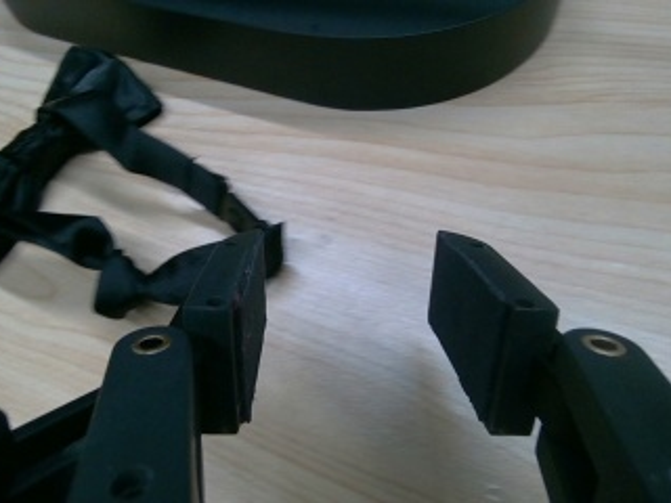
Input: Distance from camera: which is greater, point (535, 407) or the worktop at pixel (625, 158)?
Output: the worktop at pixel (625, 158)
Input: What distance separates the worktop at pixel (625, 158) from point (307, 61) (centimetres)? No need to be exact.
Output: around 11 centimetres
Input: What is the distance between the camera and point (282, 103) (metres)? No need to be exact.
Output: around 0.18 metres
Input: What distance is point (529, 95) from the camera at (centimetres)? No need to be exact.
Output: around 17 centimetres
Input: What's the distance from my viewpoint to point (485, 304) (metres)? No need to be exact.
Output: around 0.08 metres
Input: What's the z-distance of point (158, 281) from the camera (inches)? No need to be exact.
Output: around 5 inches
